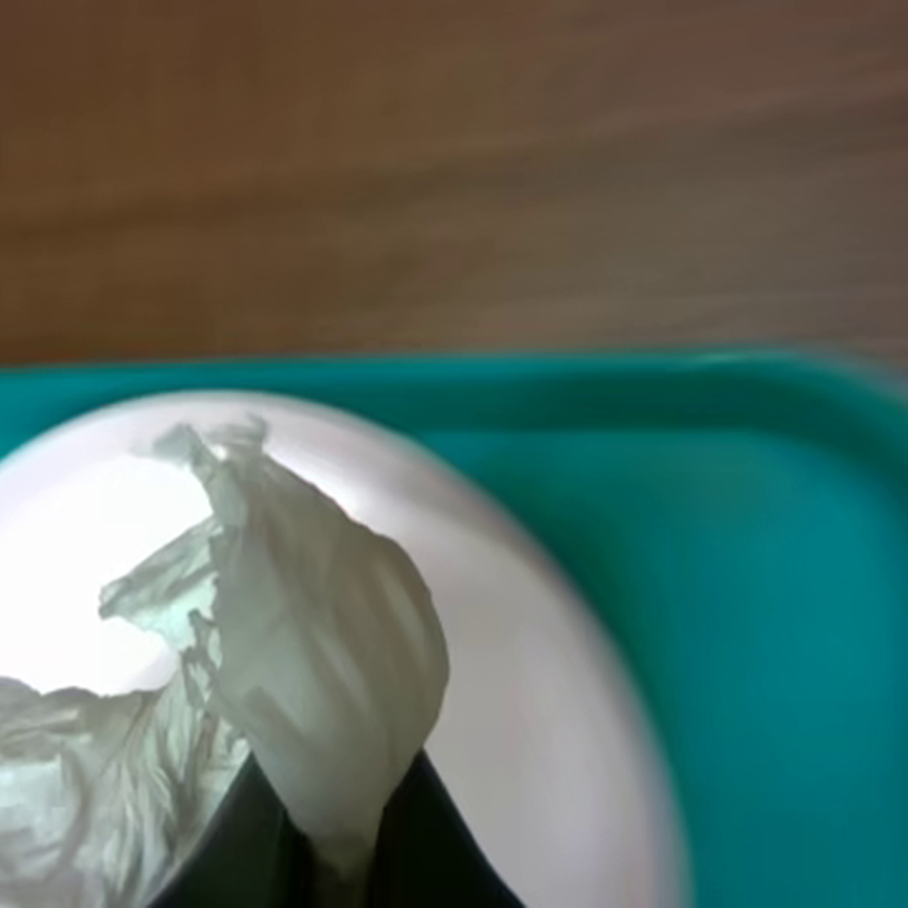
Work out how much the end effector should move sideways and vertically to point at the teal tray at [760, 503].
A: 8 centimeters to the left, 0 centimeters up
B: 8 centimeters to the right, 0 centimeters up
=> B
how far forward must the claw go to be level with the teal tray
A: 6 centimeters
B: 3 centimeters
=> A
